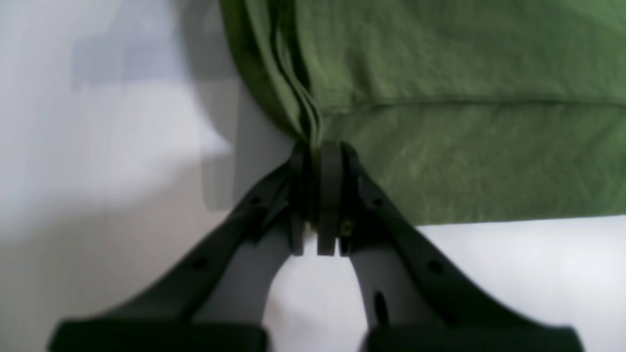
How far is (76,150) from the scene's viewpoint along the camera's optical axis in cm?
12.3

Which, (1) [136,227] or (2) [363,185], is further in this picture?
(1) [136,227]

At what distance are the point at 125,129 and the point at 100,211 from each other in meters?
0.040

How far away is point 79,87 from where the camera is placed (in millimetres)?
126

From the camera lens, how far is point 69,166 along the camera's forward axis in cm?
12.2

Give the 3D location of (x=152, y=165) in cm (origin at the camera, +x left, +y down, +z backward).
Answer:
(7.8, -0.7, -12.5)

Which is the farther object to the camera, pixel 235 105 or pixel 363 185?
pixel 235 105

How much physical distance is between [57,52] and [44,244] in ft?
0.303

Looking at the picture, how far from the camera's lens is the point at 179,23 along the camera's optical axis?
13.3cm

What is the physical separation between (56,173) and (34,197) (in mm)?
14

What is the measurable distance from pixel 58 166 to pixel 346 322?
15.4 cm

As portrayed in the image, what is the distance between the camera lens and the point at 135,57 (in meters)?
0.130

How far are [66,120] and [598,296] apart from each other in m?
0.288

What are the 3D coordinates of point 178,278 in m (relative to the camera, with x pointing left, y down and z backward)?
(0.030, 0.021, -0.057)

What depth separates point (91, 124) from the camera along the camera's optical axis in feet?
0.410

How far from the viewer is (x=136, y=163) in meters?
0.124

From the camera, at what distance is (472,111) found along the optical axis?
0.437 ft

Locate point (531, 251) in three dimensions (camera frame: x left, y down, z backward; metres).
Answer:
(-0.116, 0.040, -0.143)

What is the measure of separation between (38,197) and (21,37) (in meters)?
0.080

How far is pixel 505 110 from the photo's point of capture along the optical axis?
0.135m

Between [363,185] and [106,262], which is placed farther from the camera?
[106,262]
